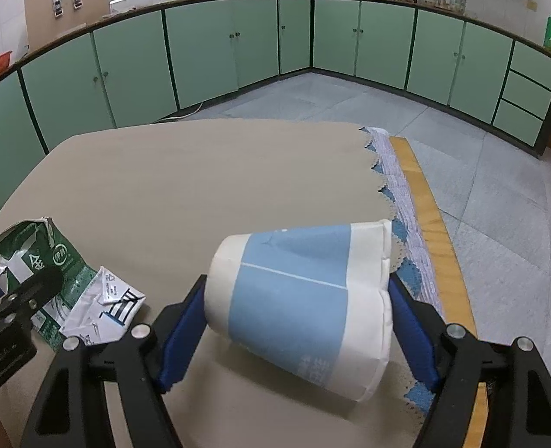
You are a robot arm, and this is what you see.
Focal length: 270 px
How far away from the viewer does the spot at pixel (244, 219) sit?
19.0 centimeters.
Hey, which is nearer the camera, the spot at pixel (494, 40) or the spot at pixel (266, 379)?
The spot at pixel (266, 379).
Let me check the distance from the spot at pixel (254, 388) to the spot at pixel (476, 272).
86.2 centimeters.
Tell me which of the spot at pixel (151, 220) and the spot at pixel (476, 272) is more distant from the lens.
The spot at pixel (476, 272).
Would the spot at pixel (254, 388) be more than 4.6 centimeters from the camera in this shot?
Yes.
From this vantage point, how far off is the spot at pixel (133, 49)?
106.5 centimeters.
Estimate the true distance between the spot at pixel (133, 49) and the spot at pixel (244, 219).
149.3 centimeters.
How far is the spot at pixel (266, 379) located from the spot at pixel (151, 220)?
14.7 centimeters.
